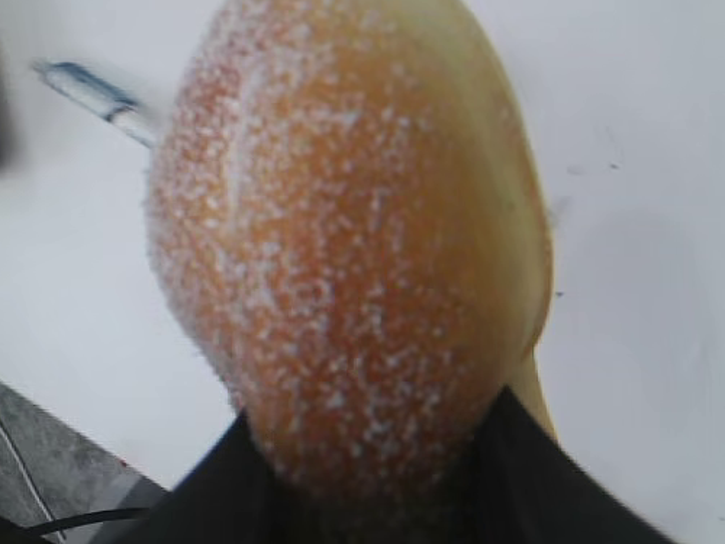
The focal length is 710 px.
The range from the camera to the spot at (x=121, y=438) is 38.3 centimetres.
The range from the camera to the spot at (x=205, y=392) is 35.7 centimetres.
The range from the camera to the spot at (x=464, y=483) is 9.4 centimetres.
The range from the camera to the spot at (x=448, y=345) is 8.5 centimetres.
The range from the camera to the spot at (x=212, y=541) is 7.3 centimetres.
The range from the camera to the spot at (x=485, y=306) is 8.8 centimetres.
